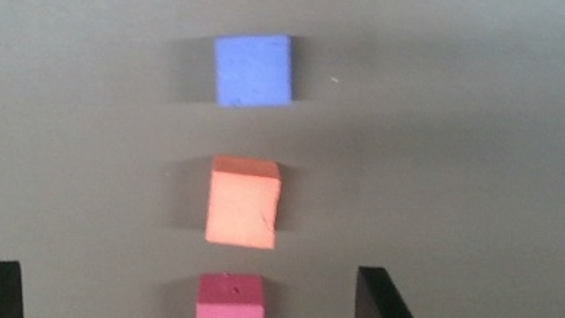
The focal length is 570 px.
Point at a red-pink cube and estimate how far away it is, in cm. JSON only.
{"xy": [229, 312], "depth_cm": 50.7}
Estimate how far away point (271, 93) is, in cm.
48.3
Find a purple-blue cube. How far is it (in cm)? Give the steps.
Location: (252, 63)
Edges: (217, 72), (290, 70)
Apparent size = √((290 - 217)² + (72 - 70)²) = 73 px
Actual size ≈ 6.2 cm
Depth = focal length · actual size / apparent size = 570 · 6.2 / 73 = 48.4 cm
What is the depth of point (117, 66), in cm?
53.9
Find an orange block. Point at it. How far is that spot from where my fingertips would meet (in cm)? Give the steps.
Where the fingertips would meet: at (190, 298), depth ≈ 16.4 cm
Orange block: at (245, 183), depth ≈ 50.1 cm
Forward = object depth - fingertip depth = 50.1 - 16.4 = 33.7 cm
Right of the fingertips ≈ 2.8 cm
Down from the fingertips ≈ 2.6 cm
Total distance = √(forward² + right² + down²) = √(33.7² + 2.8² + 2.6²) = 33.9 cm
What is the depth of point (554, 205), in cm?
55.2
